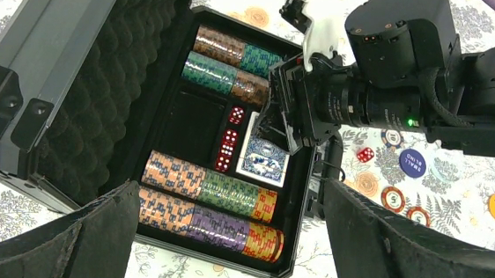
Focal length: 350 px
Compute the distance along the gripper's forward axis from the finger tips to the case at (77,91). No need to be exact. Write numbers in words.
Answer:
Ninety-nine millimetres.
how much do we shift the wrist sideways to center the fingers on the red die at (365,154)
No need to be exact. Write numbers in words.
Answer:
Two hundred two millimetres right.
Q: lateral offset of the case at (77,91) from the end effector's fingertips. No need to be exact. Write numbers in words.
Answer:
One hundred five millimetres left.
